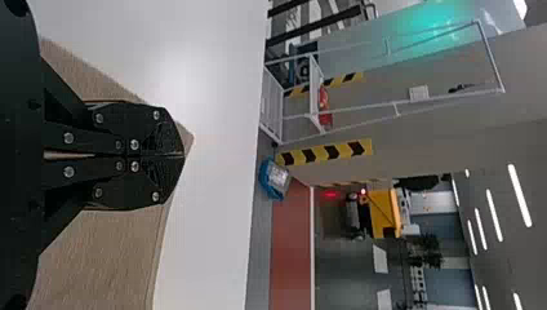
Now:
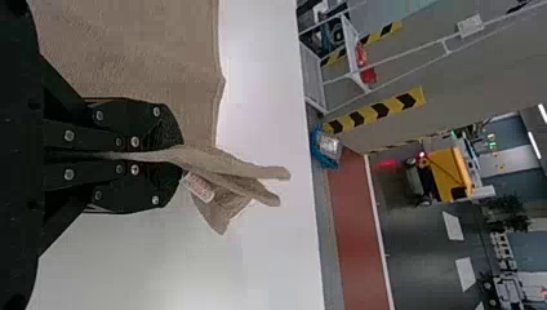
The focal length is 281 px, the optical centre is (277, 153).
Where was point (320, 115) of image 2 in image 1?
[274, 145]
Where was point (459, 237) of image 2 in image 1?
[384, 270]
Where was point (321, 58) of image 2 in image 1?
[285, 89]
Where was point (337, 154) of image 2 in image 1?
[284, 186]
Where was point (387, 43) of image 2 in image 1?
[348, 91]
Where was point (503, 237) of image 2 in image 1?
[420, 271]
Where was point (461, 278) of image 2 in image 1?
[379, 307]
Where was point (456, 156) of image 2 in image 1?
[391, 198]
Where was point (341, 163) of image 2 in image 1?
[287, 195]
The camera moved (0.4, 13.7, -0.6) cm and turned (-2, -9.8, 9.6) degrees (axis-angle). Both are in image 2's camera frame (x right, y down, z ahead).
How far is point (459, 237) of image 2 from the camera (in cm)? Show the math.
In image 1: (384, 270)
Lens distortion: small
With the camera's turn undone = (384, 270) rotated by (2, 9.8, -9.6) degrees = (461, 244)
Disparity in y = 244 - 237 = 7 px, too small to triangulate
Depth ≈ 639.0 cm
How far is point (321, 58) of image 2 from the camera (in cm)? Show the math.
In image 1: (285, 89)
Lens distortion: small
With the camera's turn undone = (285, 89) rotated by (2, 9.8, -9.6) degrees = (322, 73)
Disparity in y = 73 - 58 = 15 px
Pixels from centre = 73 - 153 = -80 px
Depth = (focal length × move down - pixels from centre × move ahead) / disparity = (281 × 13.7 - (-80) × (-0.6)) / 15 = (3849.7 - 48) / 15 = 3801.7 / 15 = 253.4 cm
